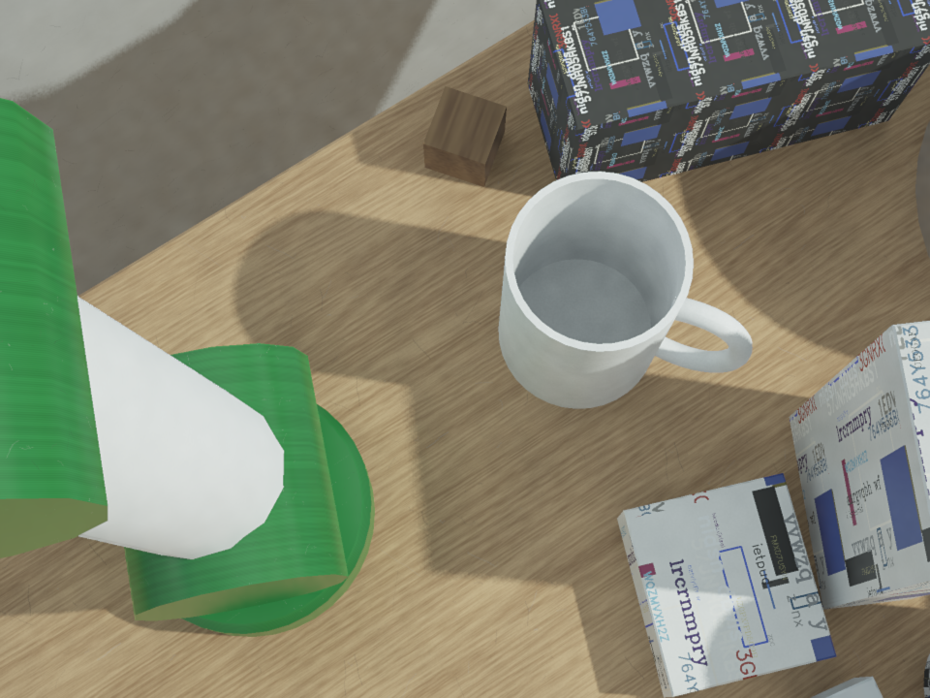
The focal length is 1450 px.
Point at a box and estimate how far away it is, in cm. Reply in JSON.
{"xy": [725, 586], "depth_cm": 63.4}
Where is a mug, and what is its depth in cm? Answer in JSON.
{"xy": [603, 292], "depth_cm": 69.2}
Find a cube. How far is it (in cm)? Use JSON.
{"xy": [464, 136], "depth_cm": 68.2}
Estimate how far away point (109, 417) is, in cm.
37.6
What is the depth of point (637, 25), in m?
0.629
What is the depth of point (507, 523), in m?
0.669
